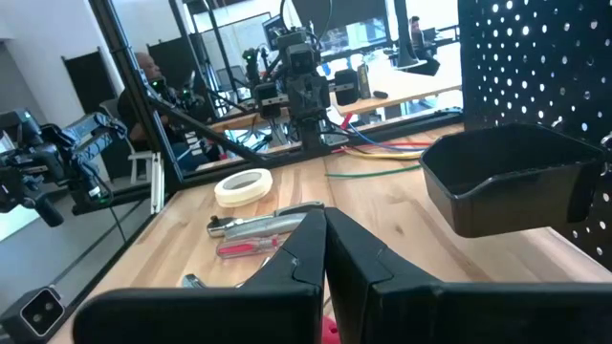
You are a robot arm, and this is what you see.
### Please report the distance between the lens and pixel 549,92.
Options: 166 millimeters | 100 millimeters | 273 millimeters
273 millimeters

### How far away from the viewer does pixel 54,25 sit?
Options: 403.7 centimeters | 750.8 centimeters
403.7 centimeters

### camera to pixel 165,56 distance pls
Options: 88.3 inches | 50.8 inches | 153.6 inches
153.6 inches

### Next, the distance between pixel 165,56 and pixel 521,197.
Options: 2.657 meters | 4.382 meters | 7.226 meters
4.382 meters

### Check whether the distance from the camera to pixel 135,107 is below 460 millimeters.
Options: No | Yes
No

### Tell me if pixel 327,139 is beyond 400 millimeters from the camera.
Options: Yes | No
Yes

